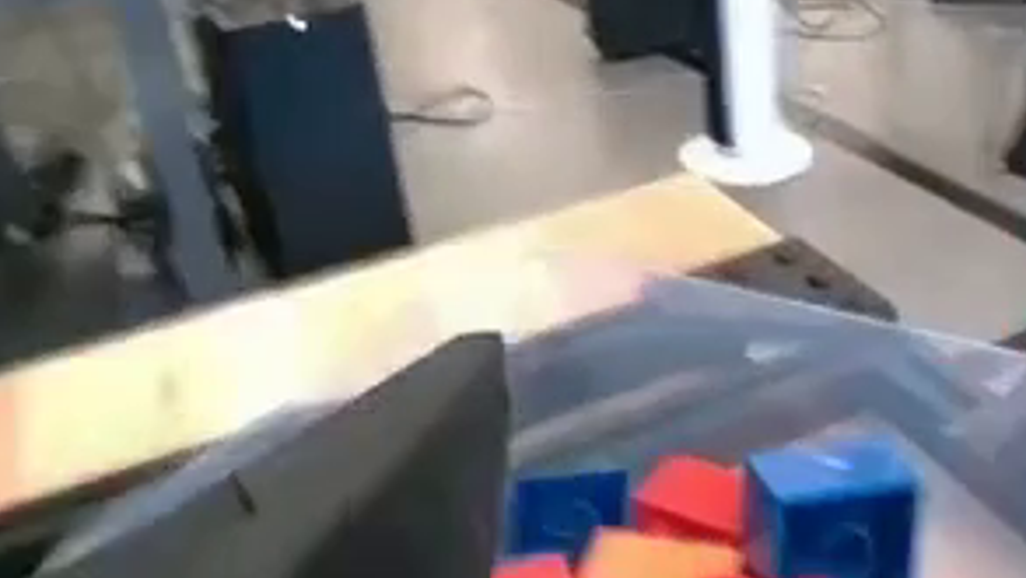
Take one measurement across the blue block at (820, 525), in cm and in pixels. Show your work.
Real span ≈ 3.3 cm
Endpoints: (751, 525), (915, 525)
Span in pixels = 915 - 751 = 164 px
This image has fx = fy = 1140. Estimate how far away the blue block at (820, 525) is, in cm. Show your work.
Depth = focal length × real span / span in pixels = 1140 × 3.3 / 164 = 22.9 cm
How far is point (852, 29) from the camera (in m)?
3.198
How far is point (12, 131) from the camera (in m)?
2.493
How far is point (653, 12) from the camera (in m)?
3.051
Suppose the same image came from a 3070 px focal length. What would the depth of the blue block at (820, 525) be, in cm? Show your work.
Depth = focal length × real span / span in pixels = 3070 × 3.3 / 164 = 61.8 cm
